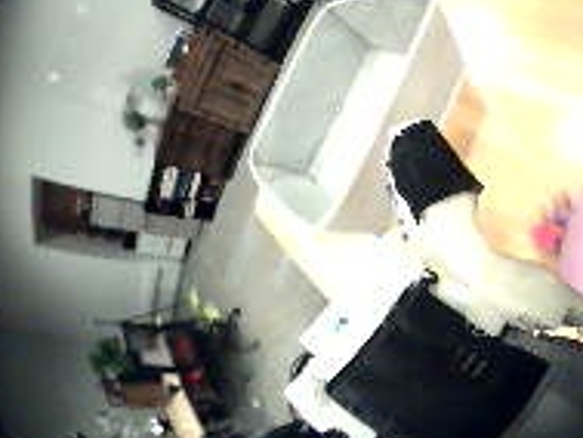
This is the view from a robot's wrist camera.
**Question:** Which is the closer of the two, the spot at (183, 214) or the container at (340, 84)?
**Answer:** the container at (340, 84)

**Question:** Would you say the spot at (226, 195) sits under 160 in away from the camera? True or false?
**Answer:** true

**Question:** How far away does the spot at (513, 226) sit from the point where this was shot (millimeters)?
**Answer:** 233 mm

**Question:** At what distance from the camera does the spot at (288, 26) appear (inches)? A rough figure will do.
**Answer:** 78 in

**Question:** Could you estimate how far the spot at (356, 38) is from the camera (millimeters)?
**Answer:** 360 mm

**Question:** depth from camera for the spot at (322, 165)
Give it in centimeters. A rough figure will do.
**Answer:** 49 cm

